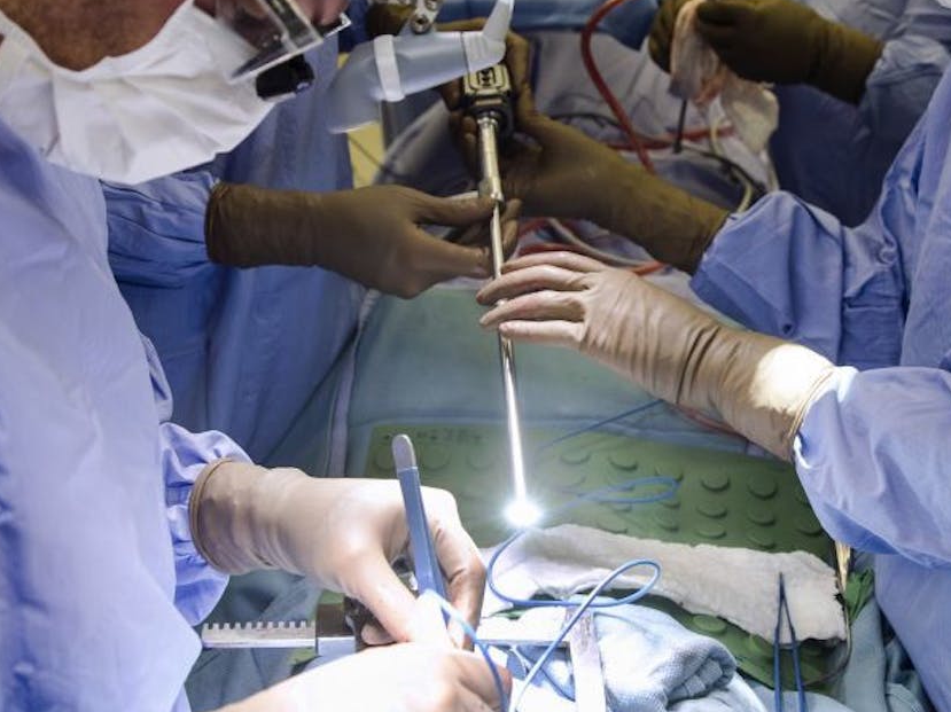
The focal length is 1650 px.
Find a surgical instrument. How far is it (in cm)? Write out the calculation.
Location: (496, 127)
Edge pixels: (486, 68), (522, 525)
Size in the image = sqrt((522 - 486)^2 + (525 - 68)^2) = 458 px
Actual size: about 37.7 cm
Depth = focal length * actual size / size in the image = 1650 * 37.7 / 458 = 135.8 cm
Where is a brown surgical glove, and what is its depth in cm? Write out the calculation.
Location: (351, 233)
Edge pixels: (207, 224), (511, 240)
Size in the image = sqrt((511 - 207)^2 + (240 - 224)^2) = 304 px
Actual size: about 23.5 cm
Depth = focal length * actual size / size in the image = 1650 * 23.5 / 304 = 127.5 cm
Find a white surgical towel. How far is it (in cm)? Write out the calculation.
Location: (680, 576)
Edge pixels: (488, 553), (841, 605)
Size in the image = sqrt((841 - 488)^2 + (605 - 553)^2) = 357 px
Actual size: about 23.6 cm
Depth = focal length * actual size / size in the image = 1650 * 23.6 / 357 = 109.1 cm
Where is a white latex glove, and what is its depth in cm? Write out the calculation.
Location: (660, 344)
Edge pixels: (499, 279), (810, 403)
Size in the image = sqrt((810 - 499)^2 + (403 - 279)^2) = 335 px
Actual size: about 22.5 cm
Depth = focal length * actual size / size in the image = 1650 * 22.5 / 335 = 110.8 cm
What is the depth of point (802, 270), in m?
1.20
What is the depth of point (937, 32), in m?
1.53
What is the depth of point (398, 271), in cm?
128.4
